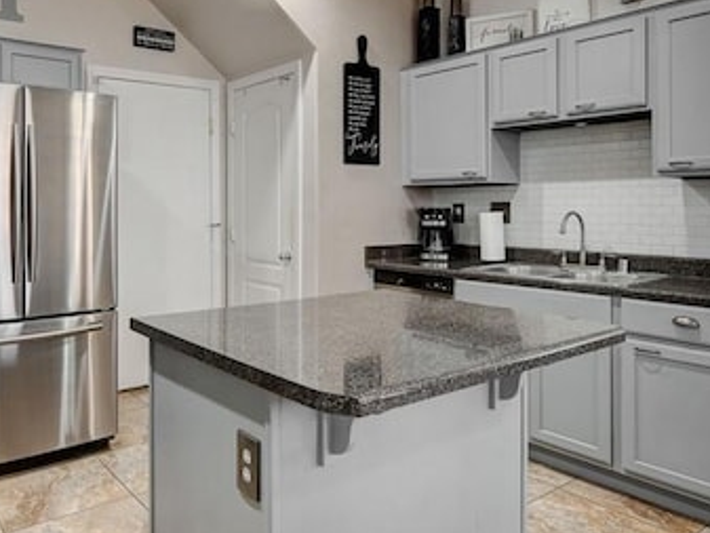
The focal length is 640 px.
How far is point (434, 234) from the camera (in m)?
4.109
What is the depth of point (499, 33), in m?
3.762
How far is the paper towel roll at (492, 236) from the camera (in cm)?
380.1
